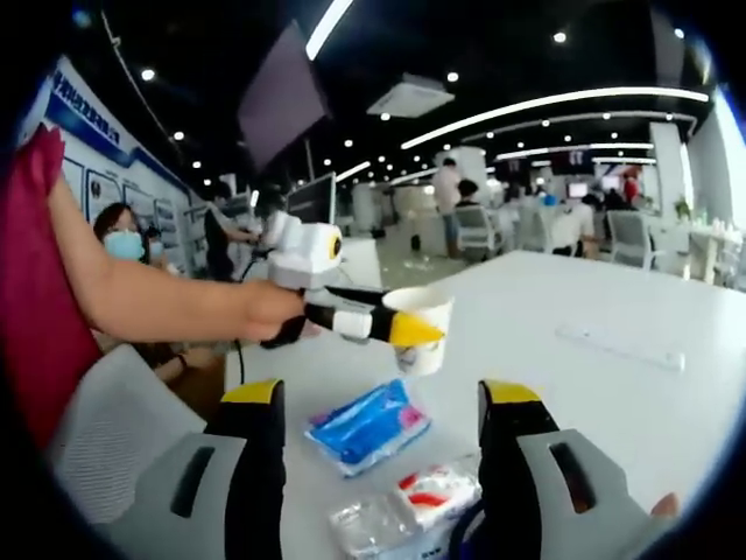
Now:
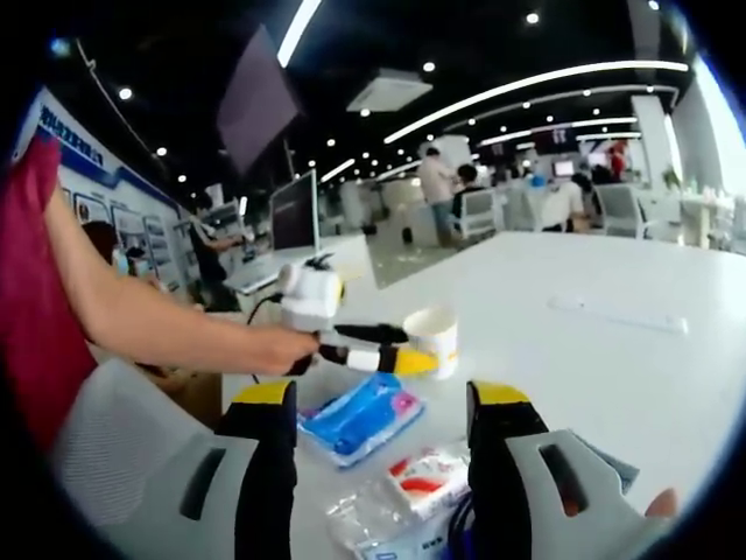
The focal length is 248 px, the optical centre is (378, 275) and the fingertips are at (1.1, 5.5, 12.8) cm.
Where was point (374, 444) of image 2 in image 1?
[380, 455]
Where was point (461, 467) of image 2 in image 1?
[466, 484]
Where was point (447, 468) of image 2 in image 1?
[453, 485]
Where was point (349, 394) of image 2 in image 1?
[358, 406]
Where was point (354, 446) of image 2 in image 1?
[360, 456]
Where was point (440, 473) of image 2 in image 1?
[446, 489]
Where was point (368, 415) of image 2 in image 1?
[375, 427]
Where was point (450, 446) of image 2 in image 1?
[457, 463]
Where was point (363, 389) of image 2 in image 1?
[371, 401]
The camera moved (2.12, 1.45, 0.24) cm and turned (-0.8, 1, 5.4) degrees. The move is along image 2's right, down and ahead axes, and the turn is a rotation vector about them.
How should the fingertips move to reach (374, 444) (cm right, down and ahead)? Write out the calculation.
In image 1: (380, 455)
Lens distortion: too large to triangulate
Depth ≈ 22.4 cm
Right of the camera ≈ -0.4 cm
Down from the camera ≈ 18.4 cm
From the fingertips = (right, down, depth) - fingertips = (-0.4, 18.4, 22.4) - (1.1, 5.5, 12.8) = (-1.5, 12.9, 9.6) cm
Would the fingertips close on that exact spot? no
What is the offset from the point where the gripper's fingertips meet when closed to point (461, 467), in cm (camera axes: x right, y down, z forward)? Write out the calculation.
In image 1: (466, 484)
Lens distortion: too large to triangulate
Depth ≈ 13.6 cm
Right of the camera ≈ 6.2 cm
Down from the camera ≈ 14.4 cm
From the fingertips = (right, down, depth) - fingertips = (6.2, 14.4, 13.6) - (1.1, 5.5, 12.8) = (5.1, 8.9, 0.8) cm
Would the fingertips close on that exact spot? no
